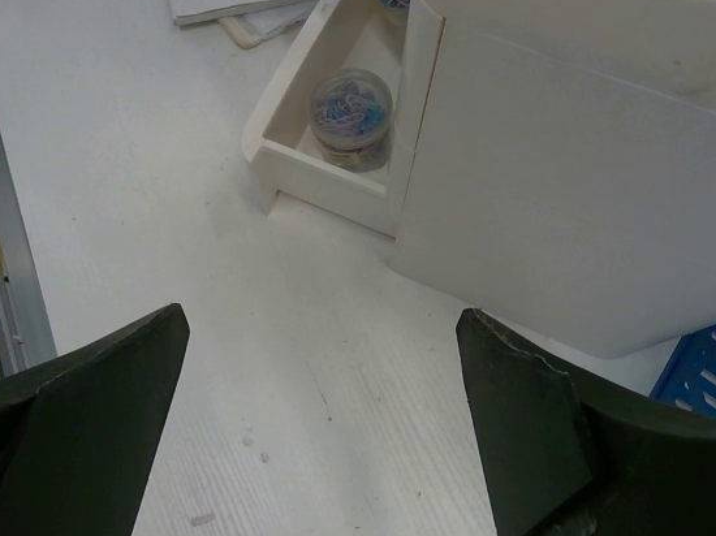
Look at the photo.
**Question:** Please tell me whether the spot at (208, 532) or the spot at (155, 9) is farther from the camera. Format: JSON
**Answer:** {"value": "spot at (155, 9)"}

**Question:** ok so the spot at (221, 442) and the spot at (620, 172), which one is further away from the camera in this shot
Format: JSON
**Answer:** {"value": "spot at (221, 442)"}

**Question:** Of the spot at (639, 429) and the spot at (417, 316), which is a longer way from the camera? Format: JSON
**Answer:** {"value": "spot at (417, 316)"}

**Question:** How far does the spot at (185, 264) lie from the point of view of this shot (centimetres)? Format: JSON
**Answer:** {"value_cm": 36.9}

